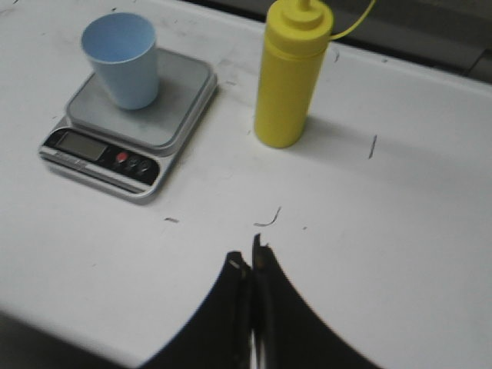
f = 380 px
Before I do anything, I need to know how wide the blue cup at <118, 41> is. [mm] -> 68
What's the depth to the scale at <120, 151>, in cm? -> 43.7
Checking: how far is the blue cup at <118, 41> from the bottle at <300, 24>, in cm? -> 20.9
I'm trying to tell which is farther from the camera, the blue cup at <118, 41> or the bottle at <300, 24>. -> blue cup
